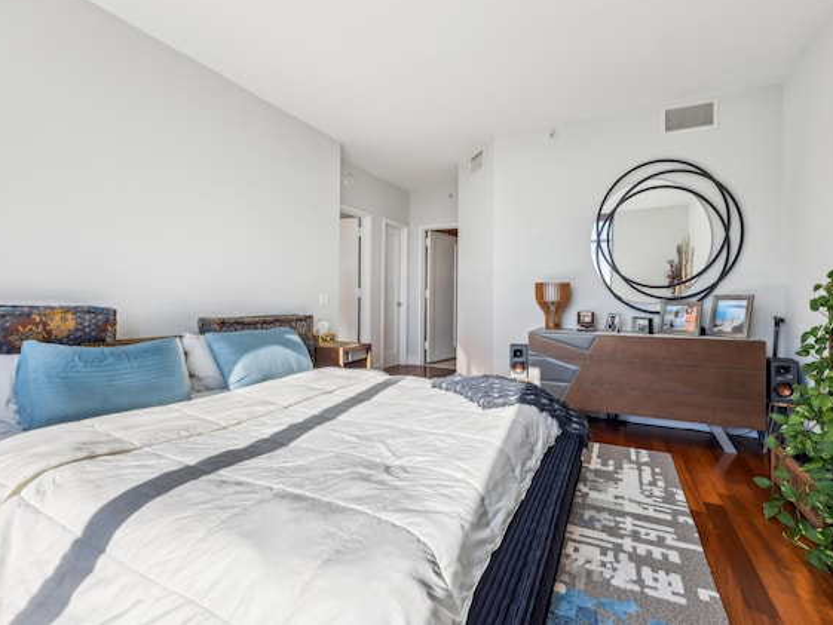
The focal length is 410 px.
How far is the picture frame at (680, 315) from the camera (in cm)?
318.9
